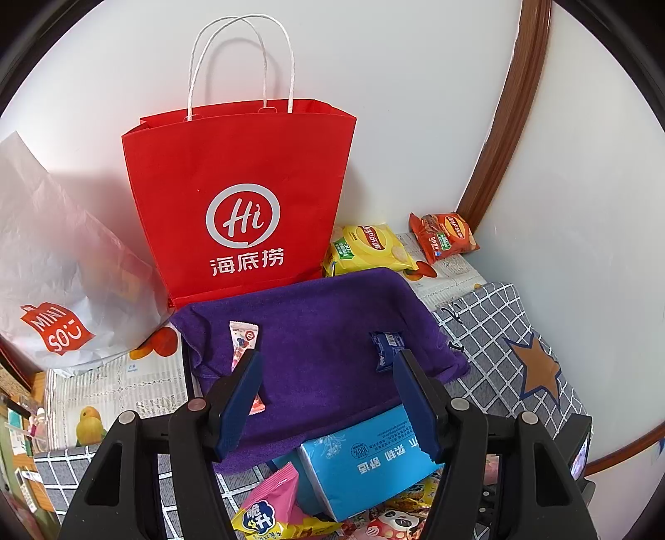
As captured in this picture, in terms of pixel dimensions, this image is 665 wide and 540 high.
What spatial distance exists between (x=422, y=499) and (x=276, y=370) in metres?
0.23

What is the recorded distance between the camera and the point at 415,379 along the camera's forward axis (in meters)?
0.09

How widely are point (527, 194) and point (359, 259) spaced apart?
45.9cm

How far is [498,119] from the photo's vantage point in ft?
1.31

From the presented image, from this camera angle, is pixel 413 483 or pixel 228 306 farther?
pixel 228 306

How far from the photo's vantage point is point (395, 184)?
46.4 cm

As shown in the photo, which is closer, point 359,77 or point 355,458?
point 355,458

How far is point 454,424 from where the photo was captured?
0.217ft

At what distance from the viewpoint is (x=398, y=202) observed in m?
0.51

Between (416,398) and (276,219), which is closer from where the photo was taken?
(416,398)

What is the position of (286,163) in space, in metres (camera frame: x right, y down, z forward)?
(-0.041, -0.125, 0.232)

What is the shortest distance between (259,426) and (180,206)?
0.814 ft

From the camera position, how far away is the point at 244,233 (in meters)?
0.28

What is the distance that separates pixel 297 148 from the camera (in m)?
0.22

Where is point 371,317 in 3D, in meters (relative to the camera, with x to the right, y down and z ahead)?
(0.065, 0.043, 0.380)

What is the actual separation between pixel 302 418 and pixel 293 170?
27.0 centimetres

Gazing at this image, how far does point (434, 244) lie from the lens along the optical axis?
510 millimetres

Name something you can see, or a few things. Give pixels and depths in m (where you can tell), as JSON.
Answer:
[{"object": "white plastic bag", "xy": [62, 266]}, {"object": "red paper bag", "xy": [239, 199], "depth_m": 0.242}]
